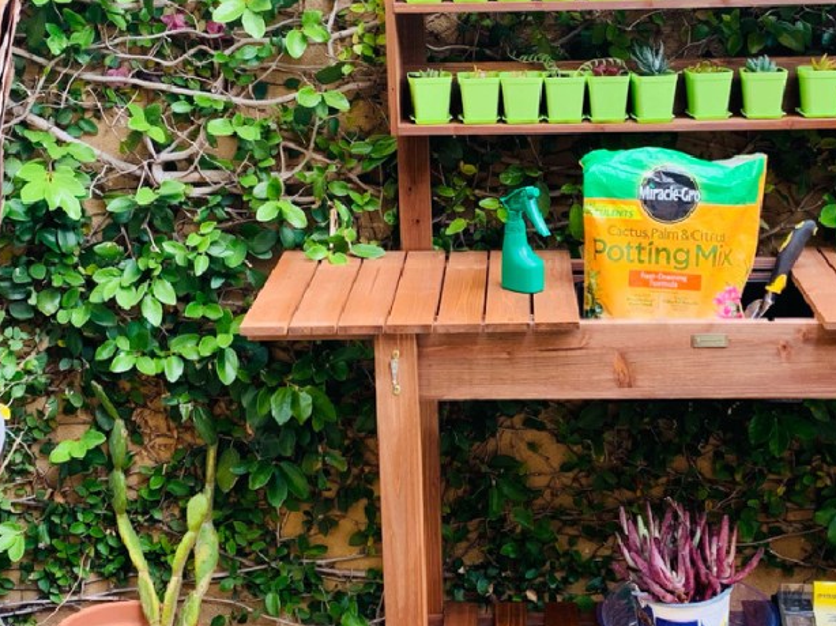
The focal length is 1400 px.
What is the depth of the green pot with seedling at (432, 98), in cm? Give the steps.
Endpoints: (430, 70), (430, 125)
True span: about 10.9 cm
Apparent span = 125 - 70 = 55 px
Distance = focal length * true span / apparent span = 1400 * 10.9 / 55 = 277.5 cm
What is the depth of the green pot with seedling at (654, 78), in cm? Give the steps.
Endpoints: (654, 42), (654, 123)
True span: about 16.2 cm
Apparent span = 123 - 42 = 81 px
Distance = focal length * true span / apparent span = 1400 * 16.2 / 81 = 280.0 cm
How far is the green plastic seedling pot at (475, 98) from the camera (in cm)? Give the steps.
Endpoints: (478, 71), (478, 125)
True span: about 10.6 cm
Apparent span = 125 - 71 = 54 px
Distance = focal length * true span / apparent span = 1400 * 10.6 / 54 = 274.8 cm
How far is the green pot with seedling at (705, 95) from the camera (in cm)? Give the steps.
Endpoints: (708, 62), (708, 120)
True span: about 11.6 cm
Apparent span = 120 - 62 = 58 px
Distance = focal length * true span / apparent span = 1400 * 11.6 / 58 = 280.0 cm
